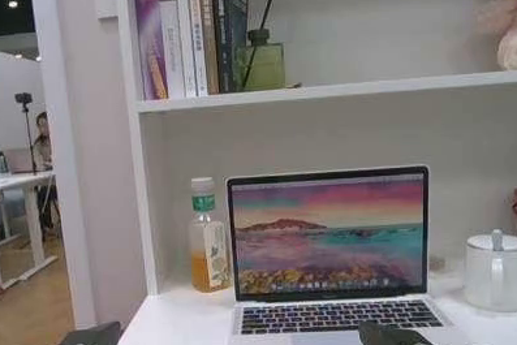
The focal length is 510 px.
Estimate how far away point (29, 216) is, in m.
4.04
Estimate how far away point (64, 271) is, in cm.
388.5
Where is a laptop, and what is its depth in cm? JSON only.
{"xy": [330, 264], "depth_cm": 79.9}
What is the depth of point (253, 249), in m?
0.81
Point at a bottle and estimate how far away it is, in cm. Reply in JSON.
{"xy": [210, 234], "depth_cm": 90.6}
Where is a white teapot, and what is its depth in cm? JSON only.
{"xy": [500, 272], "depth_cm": 72.3}
